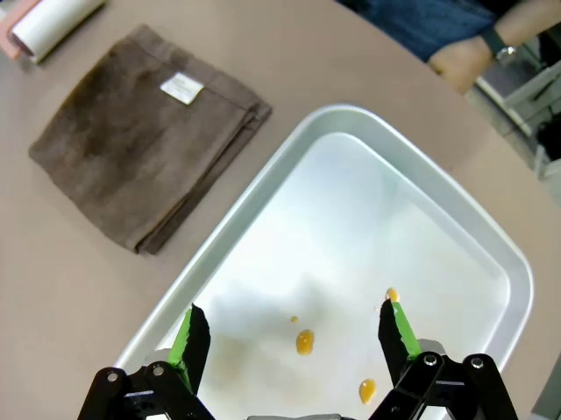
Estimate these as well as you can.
Operator: Give me the range from the camera to the tray at pixel (422, 166). (Unit: cm) Leave out the unit.
Robot: 26.2
Operator: Could you estimate how far the point at (215, 126) is from the camera? (Unit: cm) Leave out the unit.
Robot: 24.7
Operator: The point at (408, 30) — depth? (Unit: cm) Leave out the unit.
Robot: 38.6
Operator: i need the depth for the point at (232, 105)
(Unit: cm) Leave out the unit.
Robot: 25.1
Operator: What's the z-distance of the point at (397, 170) from the camera? (Unit: cm) Leave out the unit.
Robot: 27.4
